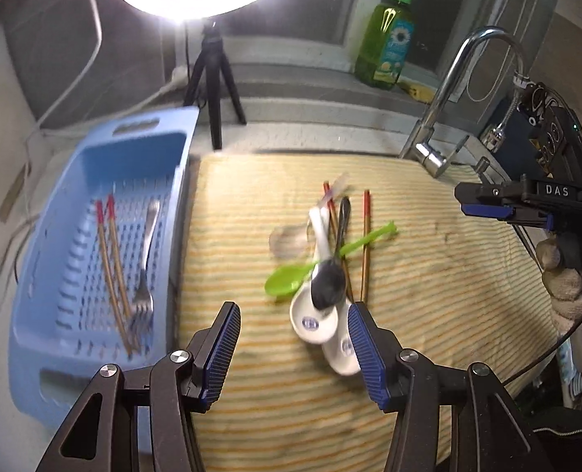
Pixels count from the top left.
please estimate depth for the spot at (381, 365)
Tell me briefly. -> 7.0 cm, roughly.
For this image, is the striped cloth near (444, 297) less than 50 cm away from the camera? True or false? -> True
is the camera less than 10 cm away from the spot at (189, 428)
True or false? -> True
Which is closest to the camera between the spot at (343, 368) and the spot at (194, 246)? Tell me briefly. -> The spot at (343, 368), I think.
